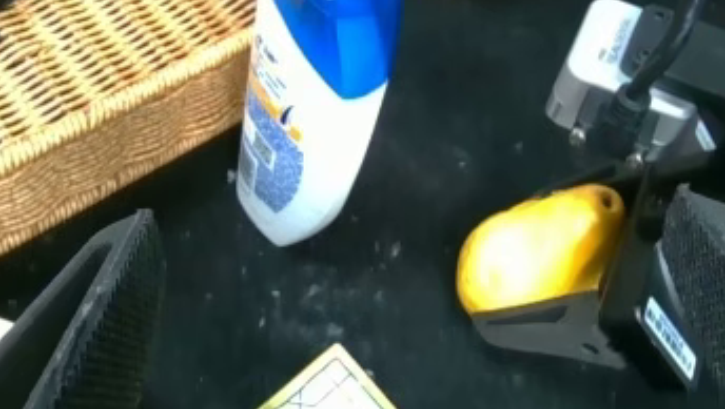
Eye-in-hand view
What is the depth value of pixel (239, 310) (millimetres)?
approximately 314 millimetres
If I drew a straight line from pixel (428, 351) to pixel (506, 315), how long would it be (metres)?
approximately 0.045 metres
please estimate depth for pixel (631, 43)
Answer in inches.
approximately 8.4 inches
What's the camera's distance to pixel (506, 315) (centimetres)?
approximately 30.2 centimetres
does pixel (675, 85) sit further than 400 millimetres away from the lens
no
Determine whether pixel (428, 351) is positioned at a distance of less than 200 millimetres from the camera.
no
